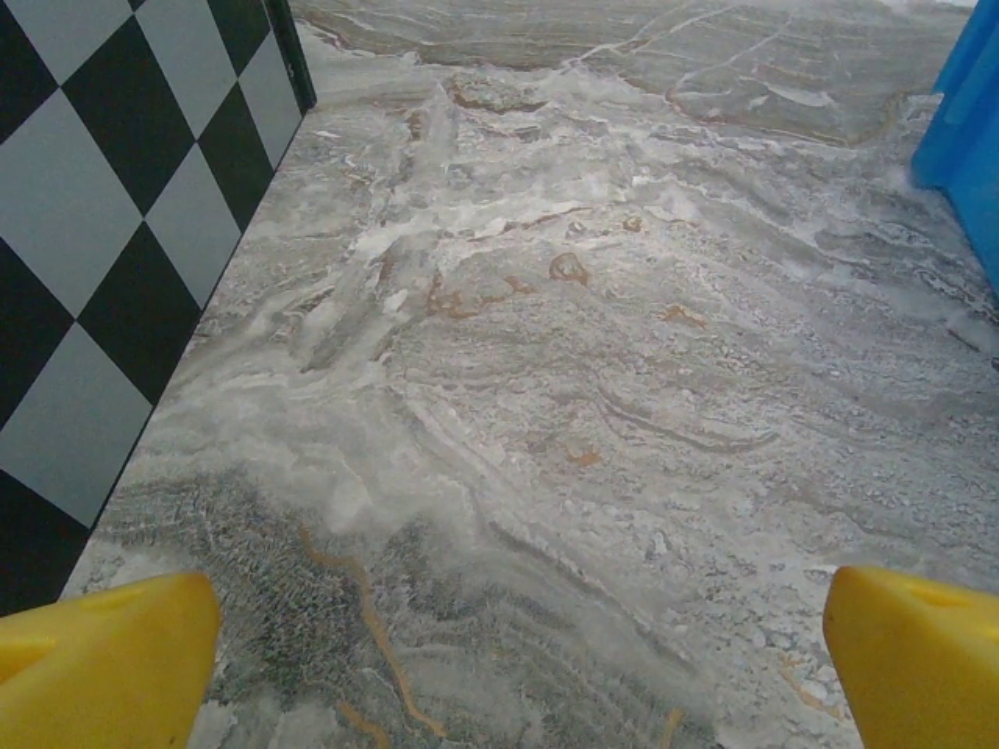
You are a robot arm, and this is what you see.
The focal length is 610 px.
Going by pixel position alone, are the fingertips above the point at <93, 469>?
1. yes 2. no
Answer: 2
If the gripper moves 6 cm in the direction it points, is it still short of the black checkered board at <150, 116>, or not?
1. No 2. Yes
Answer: 2
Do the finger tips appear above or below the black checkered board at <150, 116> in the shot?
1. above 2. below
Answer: 2
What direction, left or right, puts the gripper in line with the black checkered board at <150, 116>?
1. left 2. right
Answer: 1
